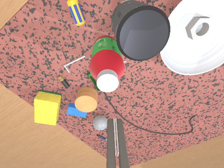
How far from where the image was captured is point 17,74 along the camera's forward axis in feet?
1.05

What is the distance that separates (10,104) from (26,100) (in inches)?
43.27

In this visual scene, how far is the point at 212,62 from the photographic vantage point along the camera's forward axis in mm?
298

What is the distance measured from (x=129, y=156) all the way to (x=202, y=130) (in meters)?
0.29

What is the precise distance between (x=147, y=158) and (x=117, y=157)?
0.13m

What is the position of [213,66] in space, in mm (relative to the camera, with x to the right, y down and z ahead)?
(215, -37, 295)

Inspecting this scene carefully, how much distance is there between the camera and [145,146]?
521 mm

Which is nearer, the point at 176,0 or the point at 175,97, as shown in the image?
the point at 176,0

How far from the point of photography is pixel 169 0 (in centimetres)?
25.0

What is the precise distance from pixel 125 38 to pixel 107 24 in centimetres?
12.4

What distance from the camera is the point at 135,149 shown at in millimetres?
527

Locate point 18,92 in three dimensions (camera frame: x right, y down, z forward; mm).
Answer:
(-243, 22, 349)

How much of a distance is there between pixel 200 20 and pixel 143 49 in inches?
6.28

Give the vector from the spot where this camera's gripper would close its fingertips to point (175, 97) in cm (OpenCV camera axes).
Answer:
(17.5, 0.4, 25.3)

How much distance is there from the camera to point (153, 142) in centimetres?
50.7

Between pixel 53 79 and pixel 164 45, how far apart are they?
26.6 cm

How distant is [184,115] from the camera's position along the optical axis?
0.43 metres

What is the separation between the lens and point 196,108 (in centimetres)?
41.4

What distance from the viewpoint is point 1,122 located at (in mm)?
1337

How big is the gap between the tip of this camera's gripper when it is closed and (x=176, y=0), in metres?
0.25

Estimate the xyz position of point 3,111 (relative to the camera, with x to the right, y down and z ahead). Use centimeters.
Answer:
(-102.1, 26.1, 125.4)
